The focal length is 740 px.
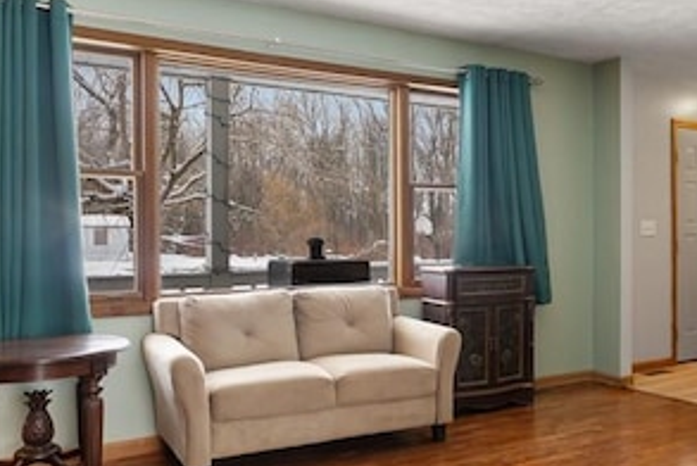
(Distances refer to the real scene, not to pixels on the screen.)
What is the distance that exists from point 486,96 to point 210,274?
82.4 inches

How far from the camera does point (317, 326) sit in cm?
422

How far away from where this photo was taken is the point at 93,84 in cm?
420

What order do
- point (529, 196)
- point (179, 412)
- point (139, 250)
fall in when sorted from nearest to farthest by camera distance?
point (179, 412), point (139, 250), point (529, 196)

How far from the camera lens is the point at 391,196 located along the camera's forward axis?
492 cm

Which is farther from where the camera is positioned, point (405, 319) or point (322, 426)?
point (405, 319)

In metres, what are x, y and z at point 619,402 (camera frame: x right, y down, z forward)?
(1.80, 1.14, 4.68)

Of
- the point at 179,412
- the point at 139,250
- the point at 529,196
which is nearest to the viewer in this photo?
the point at 179,412

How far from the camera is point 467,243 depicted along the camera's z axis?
482 cm

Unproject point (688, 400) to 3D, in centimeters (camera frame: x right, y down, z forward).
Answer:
(227, 113, 461)

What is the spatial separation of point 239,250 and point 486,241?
1.57 metres

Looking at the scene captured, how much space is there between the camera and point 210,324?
13.1 ft

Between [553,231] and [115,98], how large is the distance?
298 cm

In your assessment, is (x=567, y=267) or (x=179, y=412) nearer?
(x=179, y=412)

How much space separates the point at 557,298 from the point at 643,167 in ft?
4.33

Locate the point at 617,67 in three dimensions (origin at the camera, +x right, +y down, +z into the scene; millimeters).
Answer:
(2004, -1243, 5241)

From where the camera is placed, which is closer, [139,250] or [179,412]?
[179,412]

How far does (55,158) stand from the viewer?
152 inches

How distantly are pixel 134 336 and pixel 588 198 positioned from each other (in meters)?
3.31

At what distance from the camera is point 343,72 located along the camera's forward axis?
4647 mm

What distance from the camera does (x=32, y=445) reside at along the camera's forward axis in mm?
3609

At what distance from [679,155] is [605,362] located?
1904 millimetres

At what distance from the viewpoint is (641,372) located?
558 cm
